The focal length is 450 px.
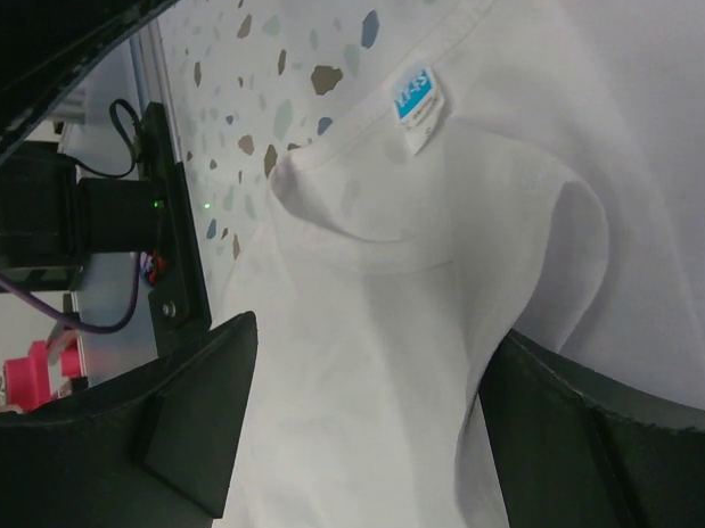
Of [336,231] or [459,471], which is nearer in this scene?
[459,471]

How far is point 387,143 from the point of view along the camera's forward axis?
19.8 centimetres

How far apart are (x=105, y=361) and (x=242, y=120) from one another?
48.5 centimetres

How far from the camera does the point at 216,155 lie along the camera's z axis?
0.33 m

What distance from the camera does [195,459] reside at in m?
0.10

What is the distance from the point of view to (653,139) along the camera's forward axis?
119 millimetres

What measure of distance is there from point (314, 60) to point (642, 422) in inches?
8.89

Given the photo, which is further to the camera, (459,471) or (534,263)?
(459,471)

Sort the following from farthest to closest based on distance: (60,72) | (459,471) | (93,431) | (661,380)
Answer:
(459,471) > (661,380) > (60,72) > (93,431)

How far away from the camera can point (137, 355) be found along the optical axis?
50.3cm

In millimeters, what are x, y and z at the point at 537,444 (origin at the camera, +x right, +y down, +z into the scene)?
(38, 38, 91)

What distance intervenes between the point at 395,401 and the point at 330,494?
84 millimetres

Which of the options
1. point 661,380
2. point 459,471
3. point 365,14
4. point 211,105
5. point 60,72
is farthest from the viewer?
point 211,105

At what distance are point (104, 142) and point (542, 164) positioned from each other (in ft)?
1.95

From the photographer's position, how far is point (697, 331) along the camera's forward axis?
0.11m

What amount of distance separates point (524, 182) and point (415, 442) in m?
0.12

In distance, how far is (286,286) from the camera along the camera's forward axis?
0.27 m

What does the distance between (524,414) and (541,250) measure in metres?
0.06

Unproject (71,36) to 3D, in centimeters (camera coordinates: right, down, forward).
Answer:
(-5.2, -4.2, 8.5)

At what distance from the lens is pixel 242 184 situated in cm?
30.5

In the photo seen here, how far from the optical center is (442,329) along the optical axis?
0.18 meters

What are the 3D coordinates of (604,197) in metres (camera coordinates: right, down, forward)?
(0.074, -0.020, 0.129)
